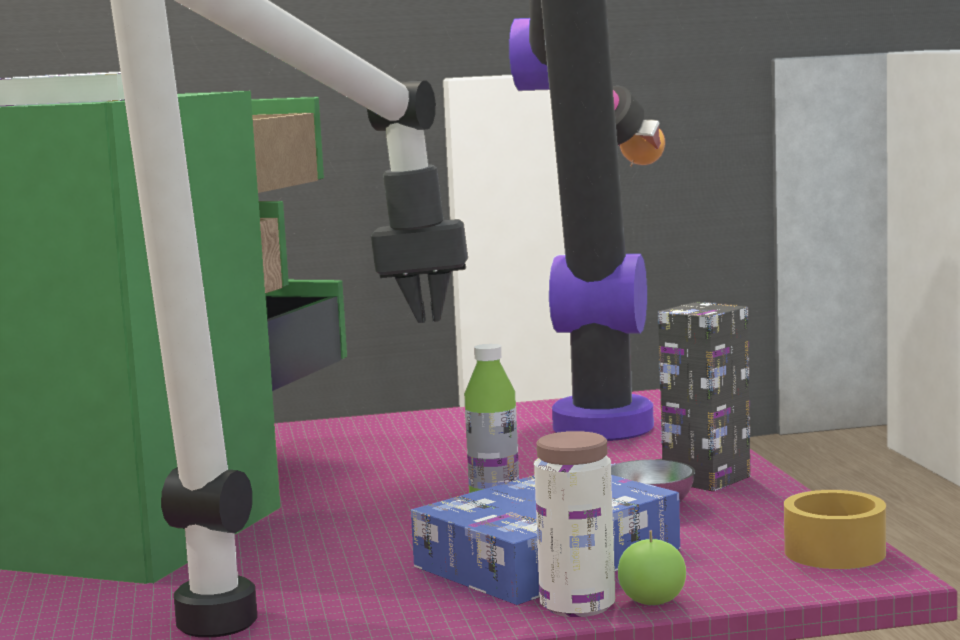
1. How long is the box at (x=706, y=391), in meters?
~0.21 meters.
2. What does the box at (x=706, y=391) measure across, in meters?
~0.10 meters.
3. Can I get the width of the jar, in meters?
~0.06 meters.
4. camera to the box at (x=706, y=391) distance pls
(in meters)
~1.68 meters.
